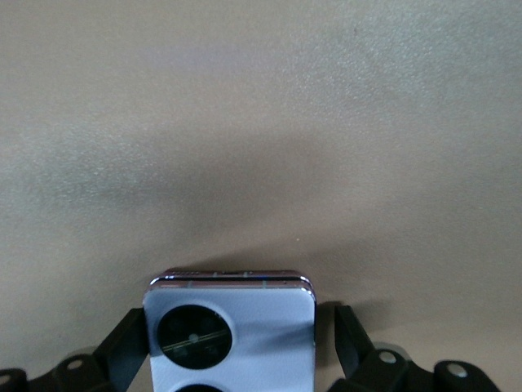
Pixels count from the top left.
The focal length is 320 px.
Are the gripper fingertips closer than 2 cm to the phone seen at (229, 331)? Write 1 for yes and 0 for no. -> 0
